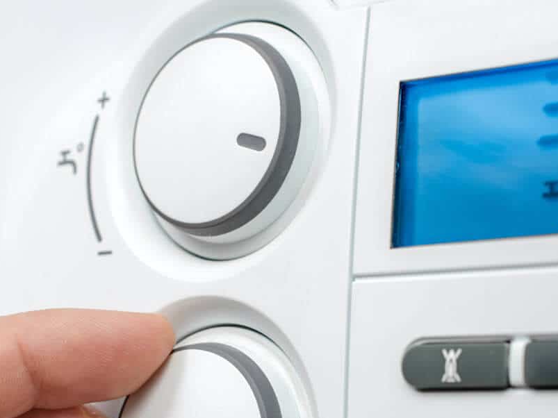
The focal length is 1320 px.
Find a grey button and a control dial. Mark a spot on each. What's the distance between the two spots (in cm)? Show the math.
Grey button: pixel (457, 366), depth ≈ 22.6 cm
Control dial: pixel (226, 134), depth ≈ 24.8 cm
Gap across the image ≈ 5.9 cm
Depth gap = 24.8 - 22.6 = 2.2 cm
Straight-line distance = √(gap across the image² + depth gap²) = √(5.9² + 2.2²) = 6.3 cm
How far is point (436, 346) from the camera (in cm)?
22.9
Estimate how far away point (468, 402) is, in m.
0.23
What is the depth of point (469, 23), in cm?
24.0
